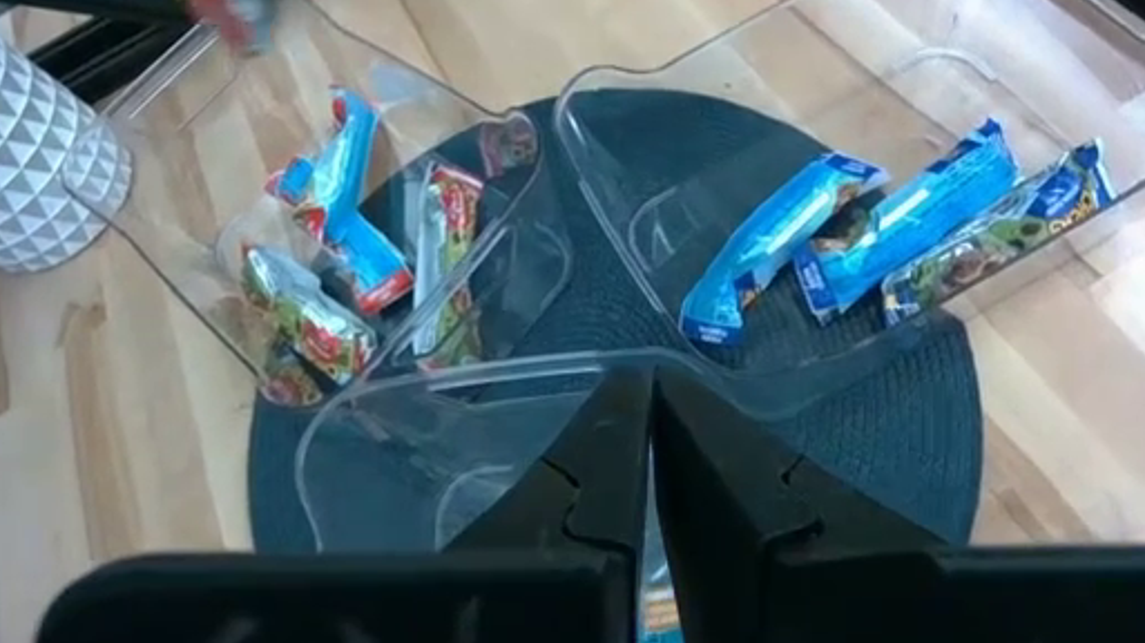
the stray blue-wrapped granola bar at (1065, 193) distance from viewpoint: 34 centimetres
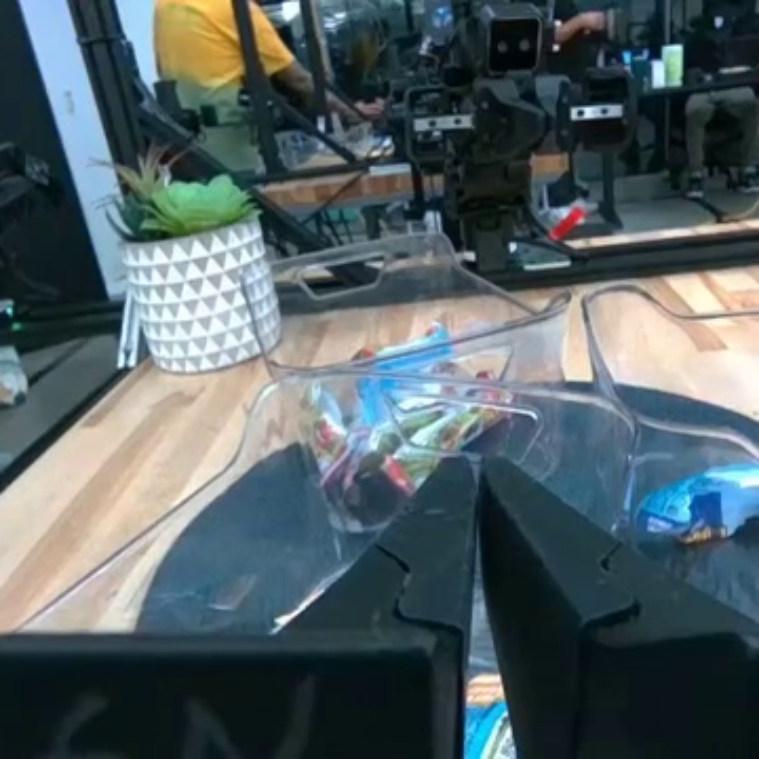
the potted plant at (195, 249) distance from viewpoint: 59 centimetres
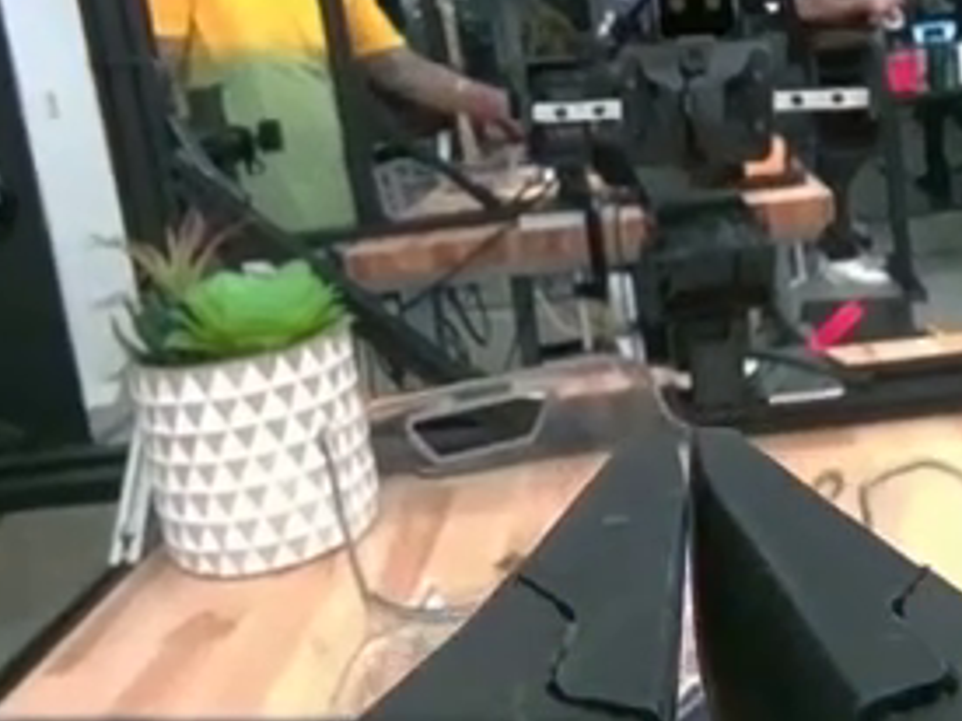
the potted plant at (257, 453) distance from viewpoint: 63 centimetres
